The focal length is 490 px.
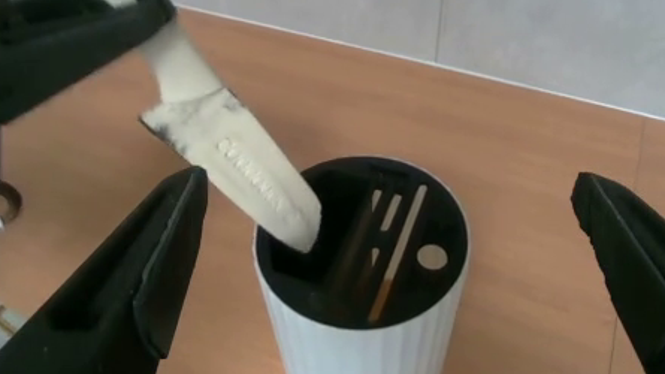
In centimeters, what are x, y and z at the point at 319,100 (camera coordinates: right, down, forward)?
(-2.1, -13.5, 77.5)

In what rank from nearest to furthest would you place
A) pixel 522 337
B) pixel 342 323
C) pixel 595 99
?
pixel 342 323 < pixel 522 337 < pixel 595 99

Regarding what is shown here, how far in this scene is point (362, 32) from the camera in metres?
0.81

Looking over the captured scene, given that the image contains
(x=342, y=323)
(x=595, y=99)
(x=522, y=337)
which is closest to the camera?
(x=342, y=323)

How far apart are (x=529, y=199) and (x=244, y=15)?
606 millimetres

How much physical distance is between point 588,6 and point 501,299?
1.286 ft

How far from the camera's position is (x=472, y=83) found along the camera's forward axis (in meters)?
0.76

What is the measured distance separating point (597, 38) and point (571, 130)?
128 mm

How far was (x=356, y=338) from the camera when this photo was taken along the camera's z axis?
0.30 meters

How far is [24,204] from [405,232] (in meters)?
0.59

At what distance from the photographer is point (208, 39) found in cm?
90.4

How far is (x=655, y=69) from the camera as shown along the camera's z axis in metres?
0.62

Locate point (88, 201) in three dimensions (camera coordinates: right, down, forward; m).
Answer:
(-0.330, 0.019, 0.679)

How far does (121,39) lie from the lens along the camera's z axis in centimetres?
20.8

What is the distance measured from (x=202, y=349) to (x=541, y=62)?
1.917 feet

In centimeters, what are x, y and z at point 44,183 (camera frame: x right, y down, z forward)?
(-40.8, -0.5, 71.2)

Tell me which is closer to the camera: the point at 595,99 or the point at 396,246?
the point at 396,246

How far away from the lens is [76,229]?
64.2 cm

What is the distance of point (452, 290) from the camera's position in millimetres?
307

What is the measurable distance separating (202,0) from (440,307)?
82.0cm

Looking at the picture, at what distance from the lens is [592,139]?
0.67 meters

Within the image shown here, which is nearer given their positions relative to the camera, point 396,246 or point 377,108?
point 396,246

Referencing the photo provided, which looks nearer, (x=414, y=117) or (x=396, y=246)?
(x=396, y=246)
